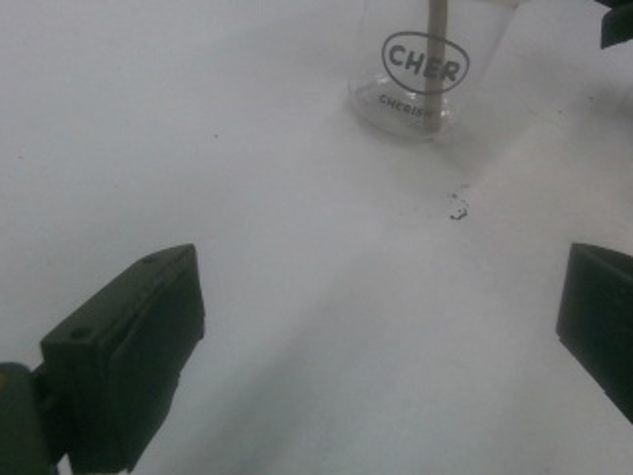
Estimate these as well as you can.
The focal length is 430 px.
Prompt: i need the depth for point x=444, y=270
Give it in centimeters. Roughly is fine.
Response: approx. 19 cm

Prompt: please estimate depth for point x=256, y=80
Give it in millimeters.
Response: approx. 262 mm

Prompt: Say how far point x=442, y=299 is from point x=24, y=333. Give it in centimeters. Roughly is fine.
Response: approx. 16 cm

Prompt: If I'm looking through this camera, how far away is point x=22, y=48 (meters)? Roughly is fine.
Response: approx. 0.25 m

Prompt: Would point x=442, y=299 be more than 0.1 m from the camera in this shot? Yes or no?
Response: yes

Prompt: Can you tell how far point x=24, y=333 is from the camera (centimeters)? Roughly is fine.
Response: approx. 15 cm

